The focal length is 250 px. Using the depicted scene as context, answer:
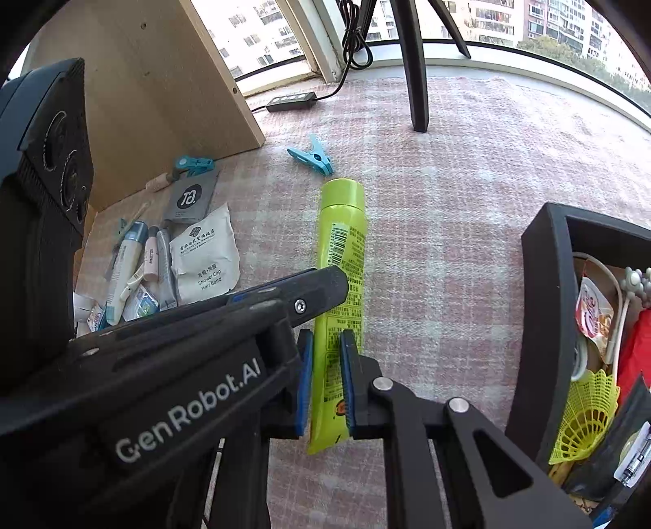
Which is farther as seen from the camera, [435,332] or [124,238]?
[124,238]

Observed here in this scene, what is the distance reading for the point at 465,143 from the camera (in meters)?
0.17

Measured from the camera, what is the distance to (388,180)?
186 mm

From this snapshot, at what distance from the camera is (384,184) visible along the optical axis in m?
0.19

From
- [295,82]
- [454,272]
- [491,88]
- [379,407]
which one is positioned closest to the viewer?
[379,407]

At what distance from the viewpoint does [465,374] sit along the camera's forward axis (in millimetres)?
129

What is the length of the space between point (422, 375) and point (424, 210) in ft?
0.37

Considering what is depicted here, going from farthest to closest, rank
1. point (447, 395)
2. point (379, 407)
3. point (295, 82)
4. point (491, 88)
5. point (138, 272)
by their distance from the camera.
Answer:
point (295, 82)
point (138, 272)
point (491, 88)
point (447, 395)
point (379, 407)

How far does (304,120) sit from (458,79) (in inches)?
7.58

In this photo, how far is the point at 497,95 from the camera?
0.570ft

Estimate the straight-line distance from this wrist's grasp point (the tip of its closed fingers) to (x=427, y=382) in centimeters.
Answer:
7.0

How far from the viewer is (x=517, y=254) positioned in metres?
0.14

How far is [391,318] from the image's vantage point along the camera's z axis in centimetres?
15.5

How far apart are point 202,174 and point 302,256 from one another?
19.1 centimetres

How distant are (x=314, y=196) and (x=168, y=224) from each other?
0.18 metres

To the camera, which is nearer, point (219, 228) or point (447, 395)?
point (447, 395)

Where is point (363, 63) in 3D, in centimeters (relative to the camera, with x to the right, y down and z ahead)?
(4.7, -26.2, 23.4)

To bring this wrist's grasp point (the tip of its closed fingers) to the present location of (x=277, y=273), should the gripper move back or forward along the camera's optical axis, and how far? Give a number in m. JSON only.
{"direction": "forward", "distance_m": 0.063}

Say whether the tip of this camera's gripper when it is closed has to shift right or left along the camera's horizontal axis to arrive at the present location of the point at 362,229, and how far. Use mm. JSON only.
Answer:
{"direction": "right", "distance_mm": 19}

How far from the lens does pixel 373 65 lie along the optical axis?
235 mm

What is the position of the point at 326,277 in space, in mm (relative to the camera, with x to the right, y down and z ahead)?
(0, 3, 109)

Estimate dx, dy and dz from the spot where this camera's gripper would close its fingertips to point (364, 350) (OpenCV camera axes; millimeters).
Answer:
(23, 15, 24)

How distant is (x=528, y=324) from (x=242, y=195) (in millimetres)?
264

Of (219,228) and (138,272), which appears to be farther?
(138,272)

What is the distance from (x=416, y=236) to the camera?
0.544 feet

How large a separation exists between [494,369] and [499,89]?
11.27 inches

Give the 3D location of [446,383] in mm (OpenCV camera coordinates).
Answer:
(74, 70, 131)
